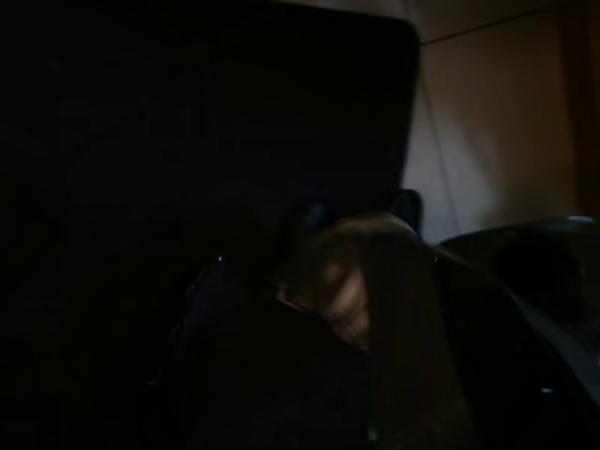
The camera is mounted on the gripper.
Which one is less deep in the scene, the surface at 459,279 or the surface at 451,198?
The surface at 459,279 is closer to the camera.
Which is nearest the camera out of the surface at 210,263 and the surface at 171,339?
Pretty sure it's the surface at 171,339.
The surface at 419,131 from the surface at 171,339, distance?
Somewhere around 61.3 cm.
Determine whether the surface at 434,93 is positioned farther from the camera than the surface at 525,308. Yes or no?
yes
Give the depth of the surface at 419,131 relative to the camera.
Its depth is about 61.6 cm.
